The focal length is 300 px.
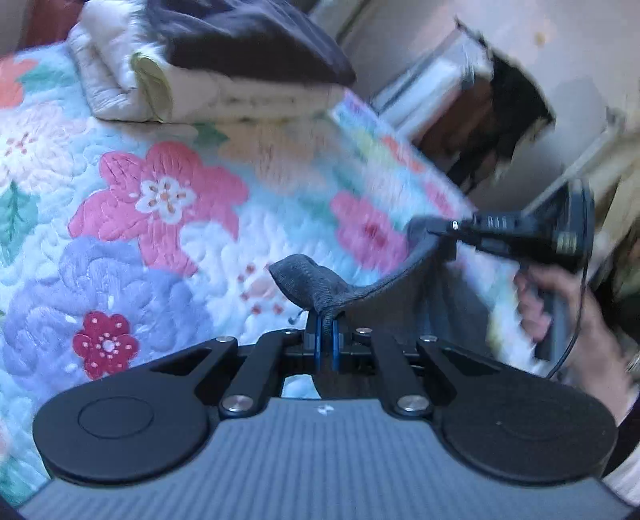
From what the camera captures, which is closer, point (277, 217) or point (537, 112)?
point (277, 217)

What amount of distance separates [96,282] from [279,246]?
0.598 feet

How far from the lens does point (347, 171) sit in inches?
20.43

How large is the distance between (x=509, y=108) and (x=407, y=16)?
0.743 meters

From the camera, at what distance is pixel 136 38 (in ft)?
0.749

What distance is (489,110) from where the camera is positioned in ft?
3.314

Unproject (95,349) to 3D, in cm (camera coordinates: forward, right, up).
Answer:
(14.8, -15.3, -6.9)

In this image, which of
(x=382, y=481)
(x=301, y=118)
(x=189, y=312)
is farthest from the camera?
(x=301, y=118)

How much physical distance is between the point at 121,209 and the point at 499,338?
66.7cm

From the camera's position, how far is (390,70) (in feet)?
4.418

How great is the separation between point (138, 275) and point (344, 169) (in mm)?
398

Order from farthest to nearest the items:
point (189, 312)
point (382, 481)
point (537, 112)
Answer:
1. point (537, 112)
2. point (189, 312)
3. point (382, 481)

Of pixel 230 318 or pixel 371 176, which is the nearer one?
pixel 230 318

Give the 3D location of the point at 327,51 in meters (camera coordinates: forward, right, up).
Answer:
(0.441, 0.007, 0.341)

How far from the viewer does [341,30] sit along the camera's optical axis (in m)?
1.109

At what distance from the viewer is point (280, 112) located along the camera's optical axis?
462 mm

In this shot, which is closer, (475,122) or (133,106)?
(133,106)

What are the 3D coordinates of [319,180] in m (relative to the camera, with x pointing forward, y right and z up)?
(0.436, -0.006, 0.099)

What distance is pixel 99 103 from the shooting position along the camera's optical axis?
24.0 cm

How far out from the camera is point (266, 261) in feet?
0.933

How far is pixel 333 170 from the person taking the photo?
483mm

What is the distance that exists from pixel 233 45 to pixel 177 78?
8.2cm

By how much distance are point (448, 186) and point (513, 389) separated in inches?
39.88
